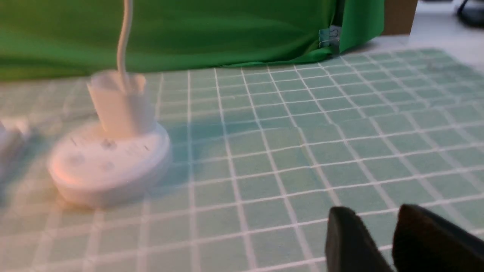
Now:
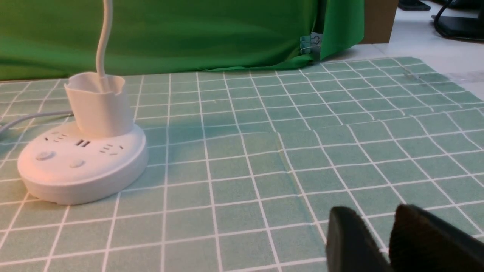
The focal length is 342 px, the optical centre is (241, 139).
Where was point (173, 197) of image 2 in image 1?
[200, 196]
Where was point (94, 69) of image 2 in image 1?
[114, 69]
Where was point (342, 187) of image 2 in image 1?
[368, 180]
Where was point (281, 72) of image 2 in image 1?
[300, 66]
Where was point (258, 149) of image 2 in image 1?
[280, 144]
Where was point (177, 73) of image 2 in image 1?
[195, 70]
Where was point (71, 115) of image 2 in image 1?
[92, 116]
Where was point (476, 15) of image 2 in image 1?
out of view
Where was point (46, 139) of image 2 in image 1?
[72, 141]
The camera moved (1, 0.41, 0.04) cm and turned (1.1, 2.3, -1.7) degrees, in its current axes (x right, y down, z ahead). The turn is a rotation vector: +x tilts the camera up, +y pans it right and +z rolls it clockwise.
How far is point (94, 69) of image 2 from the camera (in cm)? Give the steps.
In image 1: (114, 69)
Lens distortion: small
Without the rotation = (114, 69) rotated by (-1.1, -2.3, 1.7) degrees = (101, 71)
Parallax in x = 101 - 94 = 7 px, too small to triangulate
Depth by eye ≈ 60.9 cm
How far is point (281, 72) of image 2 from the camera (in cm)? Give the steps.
In image 1: (300, 66)
Lens distortion: small
Without the rotation = (300, 66) rotated by (-1.1, -2.3, 1.7) degrees = (288, 75)
Parallax in x = 288 - 281 = 7 px, too small to triangulate
Depth by eye ≈ 62.3 cm
